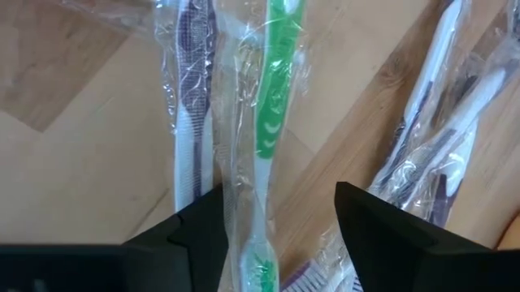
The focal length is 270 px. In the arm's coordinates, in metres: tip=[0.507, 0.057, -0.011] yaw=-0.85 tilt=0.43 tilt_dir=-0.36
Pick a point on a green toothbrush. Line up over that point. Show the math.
Green toothbrush: pixel (270, 113)
Spot straight below the gripper: (285, 191)
Error right in the picture ≈ -0.010 m
Error up in the picture ≈ 0.031 m
Picture right, in the arm's axes = (cos(yaw), sin(yaw)) = (cos(-0.85), sin(-0.85)) = (0.660, -0.751)
Picture up, in the arm's axes = (-sin(yaw), cos(yaw)) = (0.751, 0.660)
Move = error right · picture right + error up · picture up = -0.010 · (0.660, -0.751) + 0.031 · (0.751, 0.660) = (0.017, 0.028) m
Goal = tip + move = (0.507, 0.057) + (0.017, 0.028) = (0.524, 0.085) m
Length of the move = √(0.017² + 0.028²) = 0.033 m
Already lined up (within 0.02 m)? 0.033 ≥ 0.02, so no
